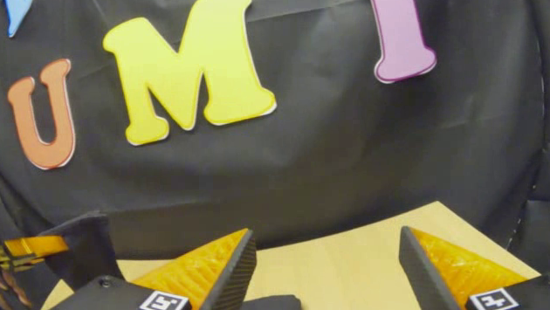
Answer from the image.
How far is pixel <330, 101> from me, looking through this camera (centimeters)? approx. 53.7 cm
How far does pixel <192, 127> lie from the point of view of this shot (centimeters)? approx. 56.7 cm
Compute the norm of the vector from pixel <192, 127> to pixel <330, 101>. Answer in centimeters. approx. 29.2 cm
Is pixel <299, 63> less than 20 cm from the camera? Yes or no? no
I need to know: is pixel <316, 64> over 100 cm from the camera? Yes or no? no
